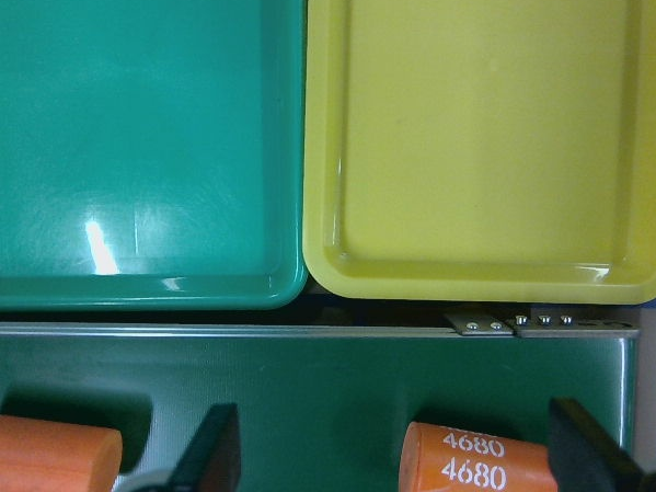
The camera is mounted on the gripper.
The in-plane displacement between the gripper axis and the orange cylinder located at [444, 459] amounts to 38 mm to the right and 82 mm down.
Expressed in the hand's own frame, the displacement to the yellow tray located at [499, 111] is 94 mm to the right, 119 mm up and 224 mm forward.
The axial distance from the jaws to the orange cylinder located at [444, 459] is 111 mm.
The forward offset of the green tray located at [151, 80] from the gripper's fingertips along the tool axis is 219 mm.
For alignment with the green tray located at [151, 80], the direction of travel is left.
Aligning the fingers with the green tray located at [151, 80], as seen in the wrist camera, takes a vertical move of 140 mm up.
